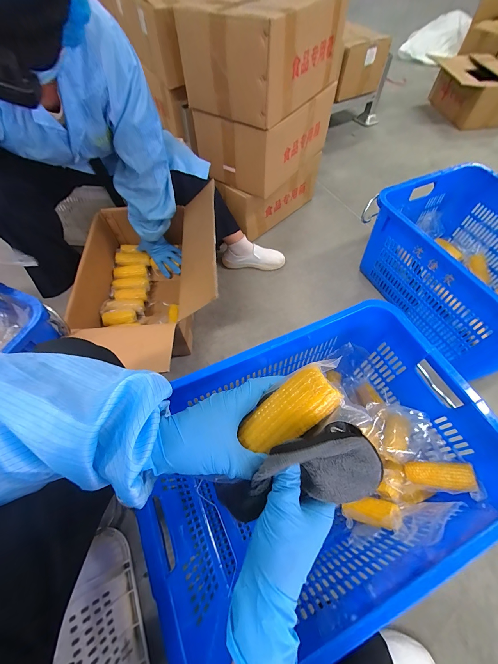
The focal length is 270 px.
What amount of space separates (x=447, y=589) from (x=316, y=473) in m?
0.71

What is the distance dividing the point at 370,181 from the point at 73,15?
1371 millimetres

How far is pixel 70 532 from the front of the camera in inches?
15.39

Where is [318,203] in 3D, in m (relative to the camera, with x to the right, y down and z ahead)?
(0.336, -0.621, 1.312)

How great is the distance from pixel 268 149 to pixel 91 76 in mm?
472

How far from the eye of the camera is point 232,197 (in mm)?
1034

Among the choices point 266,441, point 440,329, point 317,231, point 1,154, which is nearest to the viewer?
point 266,441

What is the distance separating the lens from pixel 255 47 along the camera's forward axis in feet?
2.04

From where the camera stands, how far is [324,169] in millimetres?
1423

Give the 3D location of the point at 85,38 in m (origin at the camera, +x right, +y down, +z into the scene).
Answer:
(-0.282, -0.507, 0.469)

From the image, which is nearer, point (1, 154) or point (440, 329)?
point (1, 154)

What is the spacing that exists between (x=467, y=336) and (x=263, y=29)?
0.90 metres

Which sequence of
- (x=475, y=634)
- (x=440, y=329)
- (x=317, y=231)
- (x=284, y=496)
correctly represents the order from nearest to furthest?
(x=284, y=496) < (x=475, y=634) < (x=440, y=329) < (x=317, y=231)

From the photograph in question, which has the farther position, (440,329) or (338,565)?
(440,329)

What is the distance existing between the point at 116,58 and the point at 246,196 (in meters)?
0.52

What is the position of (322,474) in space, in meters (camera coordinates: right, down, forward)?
(0.062, 0.120, 0.229)

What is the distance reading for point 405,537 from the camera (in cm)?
48.7

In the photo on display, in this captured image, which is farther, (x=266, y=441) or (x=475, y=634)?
(x=475, y=634)

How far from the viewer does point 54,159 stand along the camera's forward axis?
0.69m

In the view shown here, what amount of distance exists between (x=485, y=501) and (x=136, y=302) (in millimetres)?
988

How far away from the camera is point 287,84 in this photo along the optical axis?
28.79 inches

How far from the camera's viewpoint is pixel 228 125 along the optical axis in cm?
83.4

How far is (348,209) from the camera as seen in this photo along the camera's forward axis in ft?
4.24
